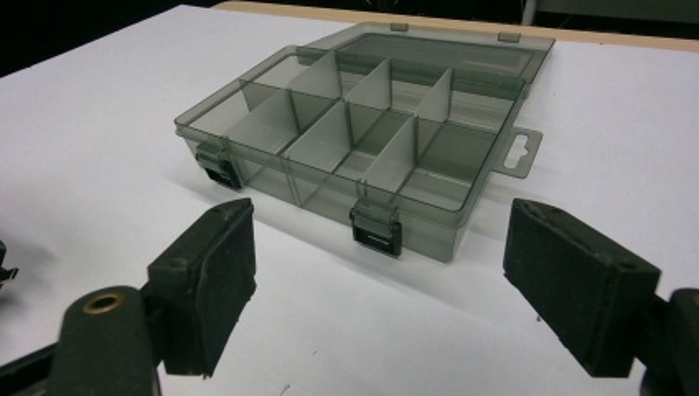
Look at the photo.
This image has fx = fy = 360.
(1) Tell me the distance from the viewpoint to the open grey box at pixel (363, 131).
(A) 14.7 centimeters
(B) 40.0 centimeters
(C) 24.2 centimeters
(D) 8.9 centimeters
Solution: (C)
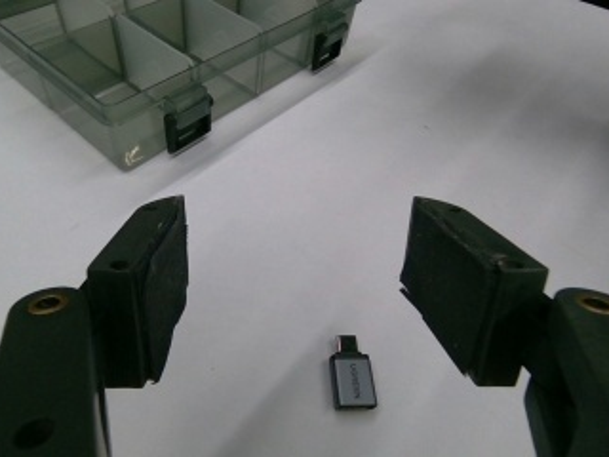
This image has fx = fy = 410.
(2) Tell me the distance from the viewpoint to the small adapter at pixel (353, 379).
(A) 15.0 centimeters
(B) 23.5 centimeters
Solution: (A)
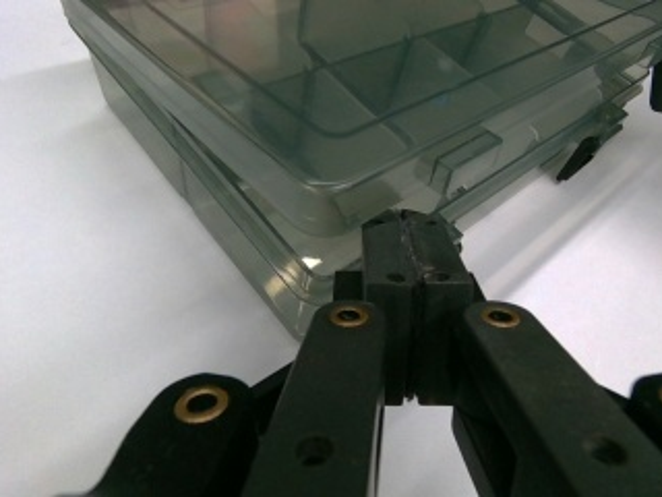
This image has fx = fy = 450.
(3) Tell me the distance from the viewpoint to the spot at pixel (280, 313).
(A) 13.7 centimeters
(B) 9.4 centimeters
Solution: (A)
